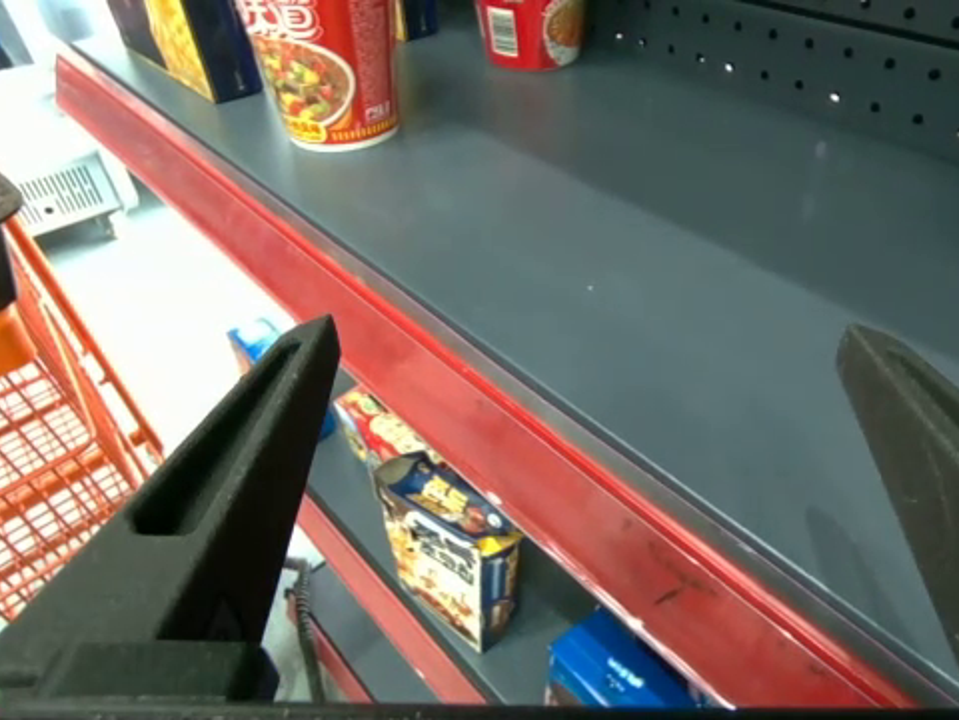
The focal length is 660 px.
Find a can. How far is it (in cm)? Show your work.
Pixel: (320, 39)
Edges: (261, 77), (393, 68)
Apparent size = √((393 − 261)² + (77 − 68)²) = 132 px
Physical size ≈ 7.2 cm
Depth = focal length × physical size / apparent size = 660 × 7.2 / 132 = 36.0 cm
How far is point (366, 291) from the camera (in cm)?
30.8
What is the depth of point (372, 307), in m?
0.308
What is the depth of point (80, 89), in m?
0.502
